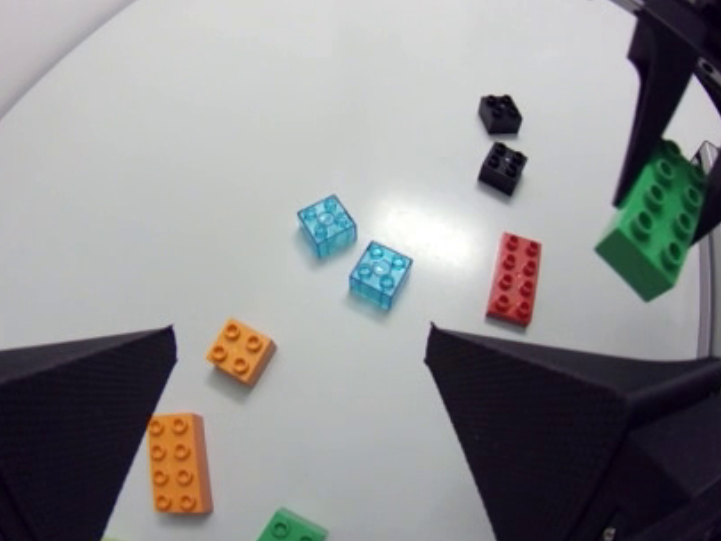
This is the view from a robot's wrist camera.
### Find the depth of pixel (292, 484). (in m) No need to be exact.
0.22 meters

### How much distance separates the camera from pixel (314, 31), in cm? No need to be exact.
42 centimeters

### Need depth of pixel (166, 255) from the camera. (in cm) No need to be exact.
29 centimeters

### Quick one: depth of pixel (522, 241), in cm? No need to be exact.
28 centimeters

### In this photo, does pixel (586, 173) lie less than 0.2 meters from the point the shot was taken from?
No

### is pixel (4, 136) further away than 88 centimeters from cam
No

